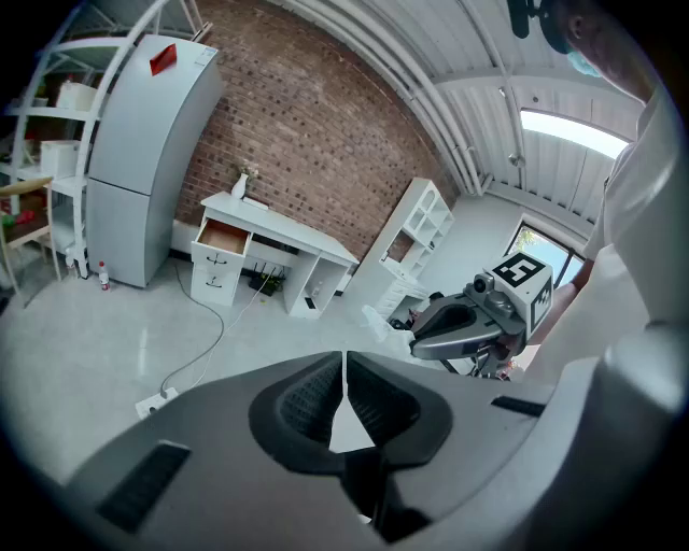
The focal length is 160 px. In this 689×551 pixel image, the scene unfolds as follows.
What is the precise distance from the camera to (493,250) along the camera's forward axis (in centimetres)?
221.4

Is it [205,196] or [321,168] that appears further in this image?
[321,168]

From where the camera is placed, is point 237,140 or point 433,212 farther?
point 433,212

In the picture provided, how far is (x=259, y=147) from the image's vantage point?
1.221m

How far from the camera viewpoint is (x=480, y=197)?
2.513m

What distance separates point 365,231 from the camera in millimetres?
2346

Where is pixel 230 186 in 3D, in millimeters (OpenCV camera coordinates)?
(-1146, -845, 1283)

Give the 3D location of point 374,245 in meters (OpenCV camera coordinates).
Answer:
(0.401, -0.409, 2.436)

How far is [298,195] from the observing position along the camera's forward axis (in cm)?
166.3

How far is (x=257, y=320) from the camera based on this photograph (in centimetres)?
136.3

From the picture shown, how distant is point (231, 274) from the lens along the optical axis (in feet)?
3.737

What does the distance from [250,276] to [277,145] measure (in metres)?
1.468

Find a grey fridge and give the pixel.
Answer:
(139, 172)

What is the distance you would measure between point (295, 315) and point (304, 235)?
88.7cm

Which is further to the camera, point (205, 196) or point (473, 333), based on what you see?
point (205, 196)

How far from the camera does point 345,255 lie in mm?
1629

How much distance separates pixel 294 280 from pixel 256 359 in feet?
3.040

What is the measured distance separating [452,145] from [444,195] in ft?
3.408

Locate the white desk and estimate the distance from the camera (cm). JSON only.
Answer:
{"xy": [275, 230], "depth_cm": 111.2}
